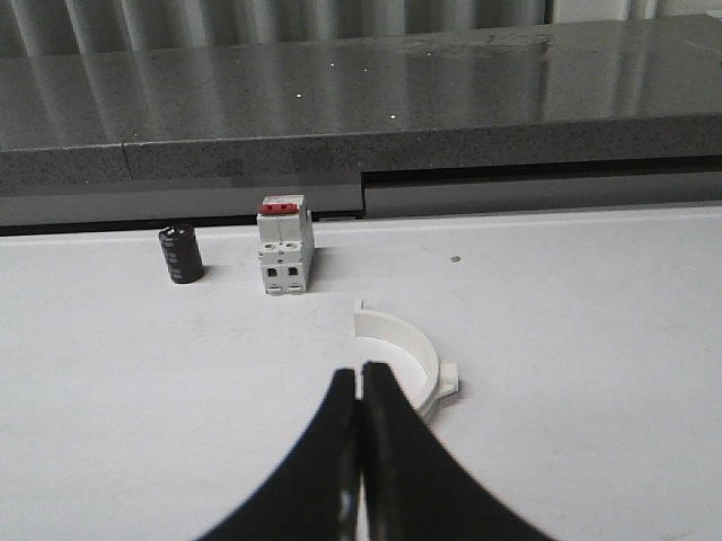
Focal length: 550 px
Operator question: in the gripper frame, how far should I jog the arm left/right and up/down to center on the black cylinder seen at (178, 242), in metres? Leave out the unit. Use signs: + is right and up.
[-0.156, -0.082]
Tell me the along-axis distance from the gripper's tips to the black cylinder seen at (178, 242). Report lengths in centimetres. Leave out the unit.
34.5
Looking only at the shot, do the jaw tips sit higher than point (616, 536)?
yes
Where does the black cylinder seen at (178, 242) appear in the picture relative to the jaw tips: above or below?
above
